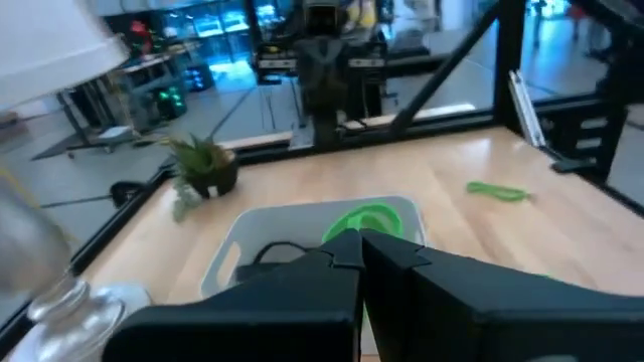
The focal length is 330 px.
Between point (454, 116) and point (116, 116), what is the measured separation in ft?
13.275

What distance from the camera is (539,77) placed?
3079 mm

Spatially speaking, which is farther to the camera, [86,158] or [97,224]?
[86,158]

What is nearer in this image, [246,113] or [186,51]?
[246,113]

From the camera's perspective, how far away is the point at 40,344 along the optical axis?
11.94 inches

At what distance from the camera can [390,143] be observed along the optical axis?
0.672 meters

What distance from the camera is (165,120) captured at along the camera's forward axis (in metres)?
4.101

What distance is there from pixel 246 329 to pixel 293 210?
33.2 centimetres

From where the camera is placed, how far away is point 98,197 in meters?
2.715

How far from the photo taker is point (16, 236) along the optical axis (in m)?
0.256

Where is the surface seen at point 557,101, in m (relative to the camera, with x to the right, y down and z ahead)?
(0.478, -0.172, 0.661)

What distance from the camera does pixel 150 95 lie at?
155.51 inches

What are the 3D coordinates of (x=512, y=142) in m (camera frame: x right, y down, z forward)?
(0.340, -0.077, 0.585)

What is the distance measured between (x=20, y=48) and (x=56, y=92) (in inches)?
1.00

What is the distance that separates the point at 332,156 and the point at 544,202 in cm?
37.3

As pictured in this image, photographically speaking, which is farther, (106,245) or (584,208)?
(106,245)

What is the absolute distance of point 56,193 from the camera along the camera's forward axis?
2.948 m

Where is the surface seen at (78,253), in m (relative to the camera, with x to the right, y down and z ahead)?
(-0.365, 0.103, 0.479)

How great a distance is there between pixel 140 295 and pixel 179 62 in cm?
447.7

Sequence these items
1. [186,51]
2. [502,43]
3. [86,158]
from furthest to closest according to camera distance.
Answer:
[186,51]
[86,158]
[502,43]

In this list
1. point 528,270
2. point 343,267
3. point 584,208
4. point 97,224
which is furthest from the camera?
point 97,224

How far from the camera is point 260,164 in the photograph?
690 mm

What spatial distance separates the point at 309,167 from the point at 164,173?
0.321 meters
